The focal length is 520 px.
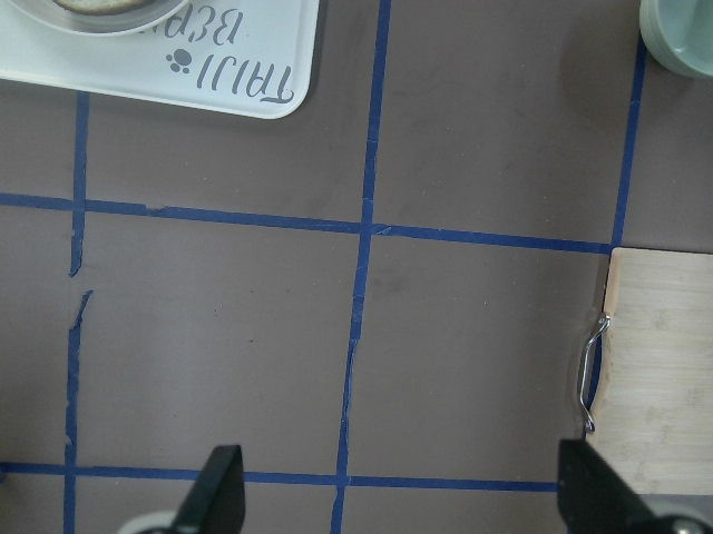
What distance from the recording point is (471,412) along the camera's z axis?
1.614ft

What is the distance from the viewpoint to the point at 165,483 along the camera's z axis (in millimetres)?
473

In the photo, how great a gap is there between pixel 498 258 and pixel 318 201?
173 mm

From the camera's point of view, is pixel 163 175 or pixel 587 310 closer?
pixel 163 175

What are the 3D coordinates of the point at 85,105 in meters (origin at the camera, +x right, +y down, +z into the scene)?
(-0.226, -0.134, 0.427)

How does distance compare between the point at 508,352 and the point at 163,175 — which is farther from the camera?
the point at 508,352

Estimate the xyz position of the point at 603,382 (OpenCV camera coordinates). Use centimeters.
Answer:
(23.3, 11.0, 49.3)

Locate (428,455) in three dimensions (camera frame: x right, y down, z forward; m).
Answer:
(0.066, 0.180, 0.493)

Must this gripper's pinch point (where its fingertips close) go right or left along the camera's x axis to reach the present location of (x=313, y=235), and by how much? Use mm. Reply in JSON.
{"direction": "left", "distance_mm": 52}

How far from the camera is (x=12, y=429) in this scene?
17.85 inches

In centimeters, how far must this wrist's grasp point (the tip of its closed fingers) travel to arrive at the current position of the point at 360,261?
31.1

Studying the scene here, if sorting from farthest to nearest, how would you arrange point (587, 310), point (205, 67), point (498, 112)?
point (587, 310) > point (498, 112) > point (205, 67)

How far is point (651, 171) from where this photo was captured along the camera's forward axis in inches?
18.85

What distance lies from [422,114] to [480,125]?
53 mm

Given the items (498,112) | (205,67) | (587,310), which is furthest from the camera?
(587,310)

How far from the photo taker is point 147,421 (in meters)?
0.464

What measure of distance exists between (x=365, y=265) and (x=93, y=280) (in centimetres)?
23.5

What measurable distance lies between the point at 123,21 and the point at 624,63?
1.416 feet

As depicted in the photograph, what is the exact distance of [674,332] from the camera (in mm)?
490

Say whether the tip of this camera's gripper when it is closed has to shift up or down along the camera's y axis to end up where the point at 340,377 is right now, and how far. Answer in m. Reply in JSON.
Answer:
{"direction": "down", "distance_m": 0.044}

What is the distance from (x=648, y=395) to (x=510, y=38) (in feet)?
1.172

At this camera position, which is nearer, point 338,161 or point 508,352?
point 338,161

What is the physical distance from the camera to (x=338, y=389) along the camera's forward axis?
47.7 cm

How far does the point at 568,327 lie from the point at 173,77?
0.418 m

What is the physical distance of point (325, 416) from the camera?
479mm

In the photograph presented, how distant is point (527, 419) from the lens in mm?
498

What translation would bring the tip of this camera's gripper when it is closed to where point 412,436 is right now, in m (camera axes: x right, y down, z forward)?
(0.039, 0.103, 0.329)
